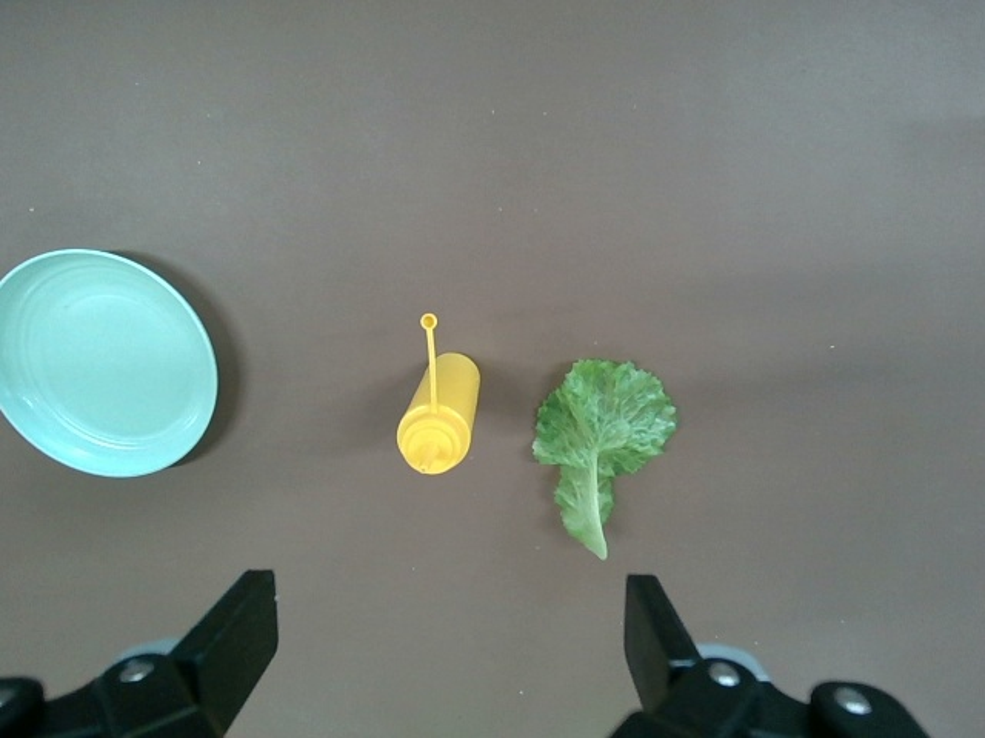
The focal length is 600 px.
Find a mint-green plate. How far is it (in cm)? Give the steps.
Location: (108, 360)
Endpoints: (109, 254), (109, 475)
Size in the image = 475 - 254 = 221 px
Physical size ≈ 19.6 cm
Depth = focal length × physical size / size in the image = 600 × 19.6 / 221 = 53.2 cm
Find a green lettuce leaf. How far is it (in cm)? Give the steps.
Location: (607, 422)
Endpoints: (560, 507), (635, 367)
Size in the image = √((635 - 560)² + (507 - 367)²) = 159 px
Physical size ≈ 13.9 cm
Depth = focal length × physical size / size in the image = 600 × 13.9 / 159 = 52.5 cm
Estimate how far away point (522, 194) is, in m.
0.473
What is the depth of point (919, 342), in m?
0.499
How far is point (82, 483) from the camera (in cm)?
55.4
